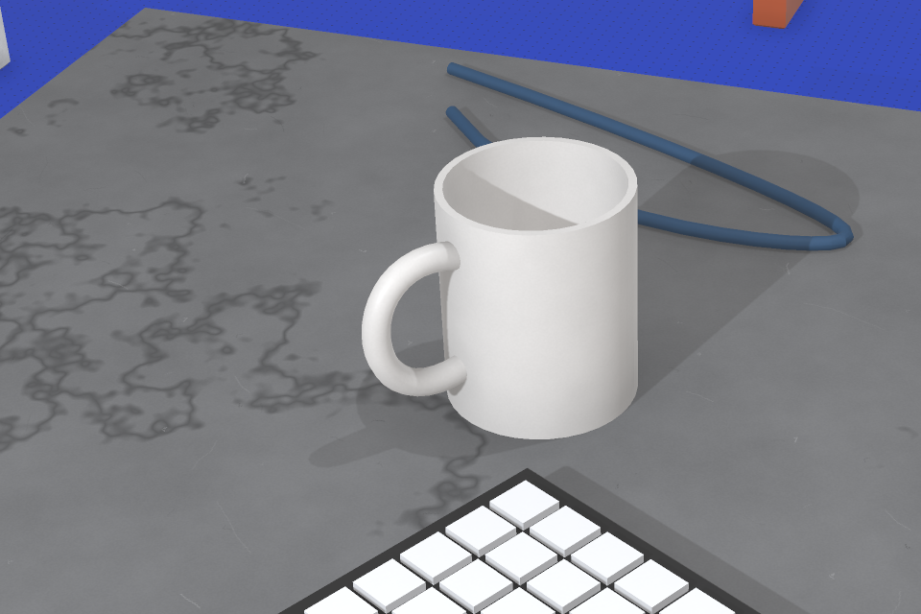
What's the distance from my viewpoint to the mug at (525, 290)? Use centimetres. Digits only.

66.8

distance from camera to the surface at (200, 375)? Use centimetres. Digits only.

74.6

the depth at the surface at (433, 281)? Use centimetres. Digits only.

79.5

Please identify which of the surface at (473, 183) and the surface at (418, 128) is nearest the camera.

surface at (473, 183)

